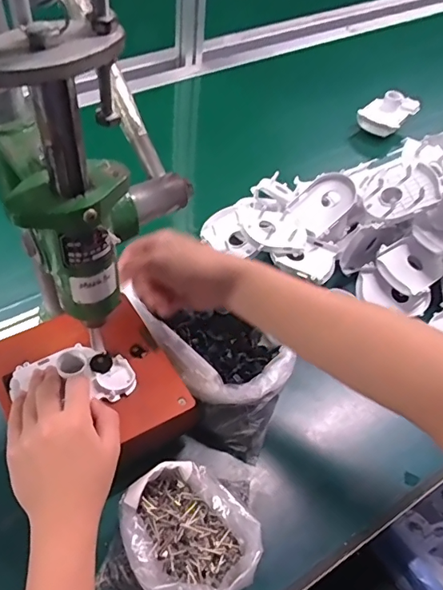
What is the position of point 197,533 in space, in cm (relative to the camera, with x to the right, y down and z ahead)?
(-1.9, 19.3, 35.5)

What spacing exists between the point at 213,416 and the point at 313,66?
106.0 cm

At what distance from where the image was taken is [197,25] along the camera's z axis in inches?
35.34

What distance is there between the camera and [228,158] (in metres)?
1.46

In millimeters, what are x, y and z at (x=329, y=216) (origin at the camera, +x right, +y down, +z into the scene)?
(138, -98, 632)

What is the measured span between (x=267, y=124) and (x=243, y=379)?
3.478 ft

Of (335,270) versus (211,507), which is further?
(335,270)

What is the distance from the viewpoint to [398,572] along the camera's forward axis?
21.73 inches

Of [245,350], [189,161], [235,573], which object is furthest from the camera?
[189,161]

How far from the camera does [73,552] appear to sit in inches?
12.12

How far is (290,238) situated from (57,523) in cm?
42.6

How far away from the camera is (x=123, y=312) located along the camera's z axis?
459 millimetres

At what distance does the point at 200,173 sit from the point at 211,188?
6.1cm

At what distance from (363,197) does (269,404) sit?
311 mm

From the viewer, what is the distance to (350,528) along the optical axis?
418 millimetres

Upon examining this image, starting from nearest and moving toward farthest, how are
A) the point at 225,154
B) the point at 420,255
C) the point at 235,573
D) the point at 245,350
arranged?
the point at 235,573 → the point at 245,350 → the point at 420,255 → the point at 225,154

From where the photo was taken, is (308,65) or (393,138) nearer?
(393,138)

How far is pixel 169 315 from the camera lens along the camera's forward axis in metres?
0.44

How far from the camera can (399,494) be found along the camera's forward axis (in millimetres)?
442

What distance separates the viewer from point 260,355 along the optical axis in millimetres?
509

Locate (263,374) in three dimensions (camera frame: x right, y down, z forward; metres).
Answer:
(0.042, 0.082, 0.470)

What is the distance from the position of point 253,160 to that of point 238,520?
1.25 metres

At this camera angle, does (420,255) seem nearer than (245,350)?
No
